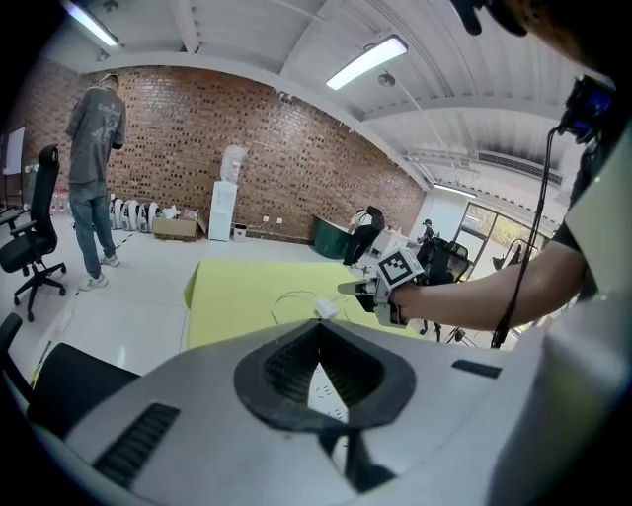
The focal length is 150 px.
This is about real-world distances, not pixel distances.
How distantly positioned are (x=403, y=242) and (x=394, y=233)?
623mm

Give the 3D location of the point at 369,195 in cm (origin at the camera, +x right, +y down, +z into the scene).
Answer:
(120.4, -119.7, 321.7)

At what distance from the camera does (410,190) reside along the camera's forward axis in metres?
3.81

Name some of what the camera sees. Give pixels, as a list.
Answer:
- person (94,179)

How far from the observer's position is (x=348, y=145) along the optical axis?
2.48 metres

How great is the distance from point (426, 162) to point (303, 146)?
271.6cm

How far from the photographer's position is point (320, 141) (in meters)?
2.25

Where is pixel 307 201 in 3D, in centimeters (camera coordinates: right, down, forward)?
(-17.7, -84.4, 265.0)

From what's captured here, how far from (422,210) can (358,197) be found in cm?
295.6

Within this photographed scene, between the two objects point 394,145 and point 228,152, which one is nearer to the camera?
point 228,152

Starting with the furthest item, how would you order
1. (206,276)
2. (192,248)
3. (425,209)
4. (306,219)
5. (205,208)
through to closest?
1. (425,209)
2. (306,219)
3. (205,208)
4. (192,248)
5. (206,276)

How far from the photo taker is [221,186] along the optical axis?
66.51 inches

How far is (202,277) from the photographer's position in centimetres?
35.4

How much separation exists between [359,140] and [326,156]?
854 mm

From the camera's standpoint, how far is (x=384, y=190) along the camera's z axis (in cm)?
335.3

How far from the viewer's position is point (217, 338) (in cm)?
23.1

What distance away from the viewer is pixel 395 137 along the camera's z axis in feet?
8.64

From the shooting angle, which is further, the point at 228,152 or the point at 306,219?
the point at 306,219
